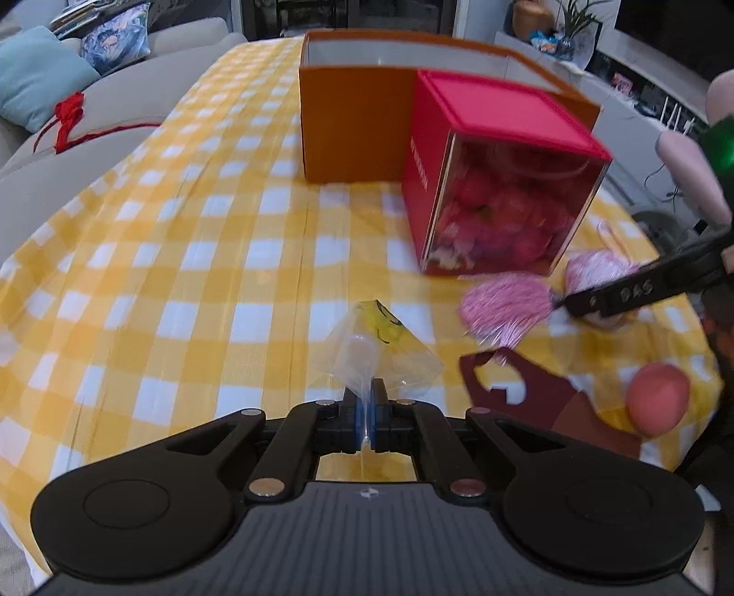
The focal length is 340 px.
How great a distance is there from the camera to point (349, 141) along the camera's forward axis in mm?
263

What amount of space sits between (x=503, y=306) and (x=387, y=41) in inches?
14.39

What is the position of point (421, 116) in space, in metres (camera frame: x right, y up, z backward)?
(0.038, 0.134, -0.215)

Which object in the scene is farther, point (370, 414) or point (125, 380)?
point (125, 380)

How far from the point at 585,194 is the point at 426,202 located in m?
0.110

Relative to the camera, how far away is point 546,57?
146.6 cm

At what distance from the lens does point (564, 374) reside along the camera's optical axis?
0.197 meters

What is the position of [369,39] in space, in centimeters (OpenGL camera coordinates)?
(0.1, 33.7, -33.8)

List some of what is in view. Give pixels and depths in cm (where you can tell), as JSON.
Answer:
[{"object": "clear plastic bag", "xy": [381, 353]}, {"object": "open orange box", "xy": [353, 119], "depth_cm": 24.7}, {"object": "grey sofa", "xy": [119, 110], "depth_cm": 46.7}, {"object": "red box", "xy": [496, 170], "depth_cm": 17.4}, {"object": "pale blue cushion", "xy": [36, 78]}, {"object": "peach-coloured ball", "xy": [658, 399]}]

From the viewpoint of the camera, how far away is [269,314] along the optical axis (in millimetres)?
215

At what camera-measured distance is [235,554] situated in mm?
38

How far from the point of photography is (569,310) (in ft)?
0.704

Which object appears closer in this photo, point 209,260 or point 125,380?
point 125,380

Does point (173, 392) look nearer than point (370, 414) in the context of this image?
No

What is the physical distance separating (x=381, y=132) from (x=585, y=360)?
236 millimetres

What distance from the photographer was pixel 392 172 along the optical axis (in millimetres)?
293

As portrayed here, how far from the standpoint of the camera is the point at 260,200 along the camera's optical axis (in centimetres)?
28.1

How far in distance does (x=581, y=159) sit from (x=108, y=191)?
1.468ft
